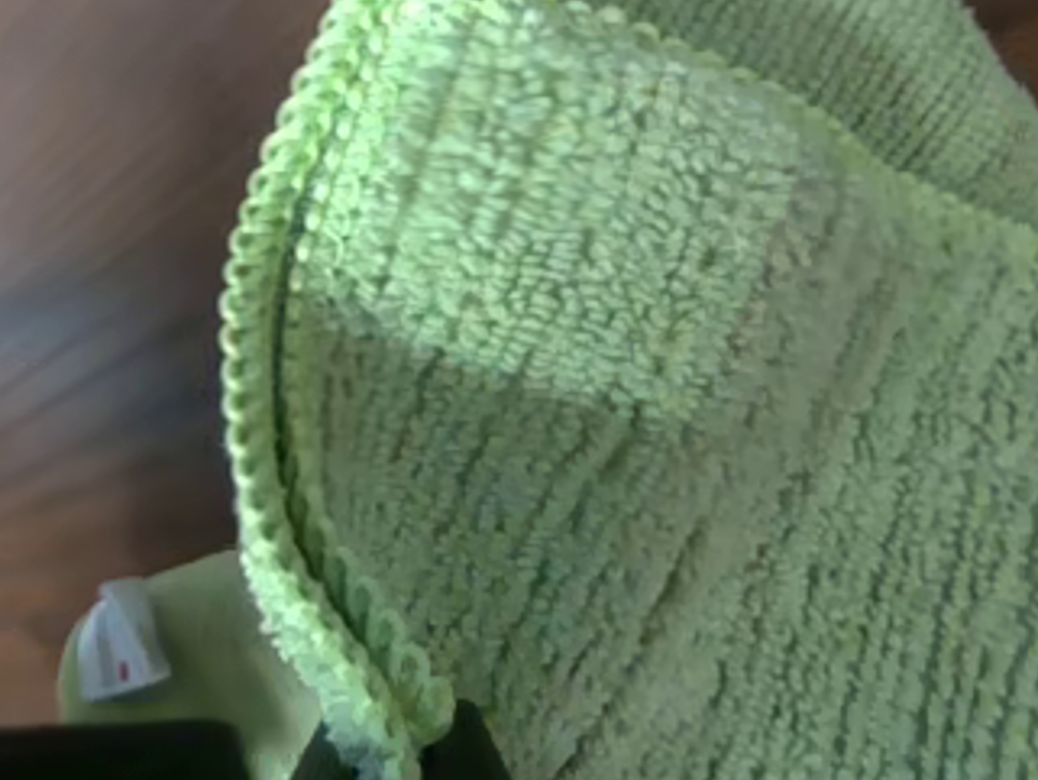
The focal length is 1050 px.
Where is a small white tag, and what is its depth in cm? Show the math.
Position in the image: (124, 665)
Endpoints: (100, 601), (129, 690)
Size in the image = sqrt((129 - 100)^2 + (690 - 601)^2) = 94 px
True size ≈ 2.0 cm
Depth = focal length * true size / size in the image = 1050 * 2.0 / 94 = 22.3 cm
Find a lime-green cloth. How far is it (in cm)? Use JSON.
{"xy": [700, 334], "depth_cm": 13.0}
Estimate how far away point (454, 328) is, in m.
0.132
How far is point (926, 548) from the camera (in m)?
0.127
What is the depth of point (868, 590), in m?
0.127
